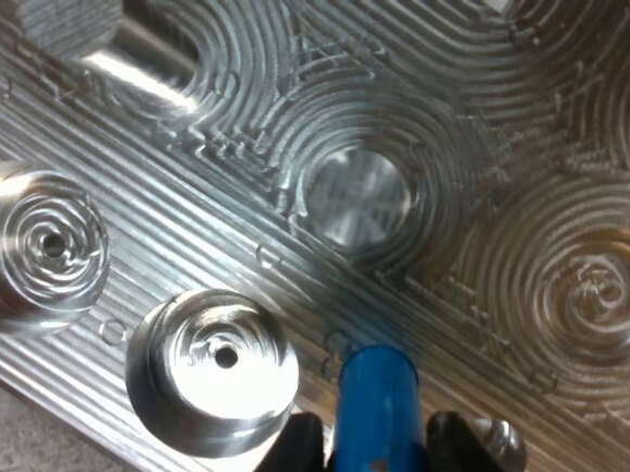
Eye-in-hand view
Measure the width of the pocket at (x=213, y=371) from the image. roughly 4.1 cm
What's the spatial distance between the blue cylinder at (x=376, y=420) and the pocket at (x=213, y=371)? roughly 5.9 cm
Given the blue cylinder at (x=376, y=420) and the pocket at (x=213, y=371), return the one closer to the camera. the blue cylinder
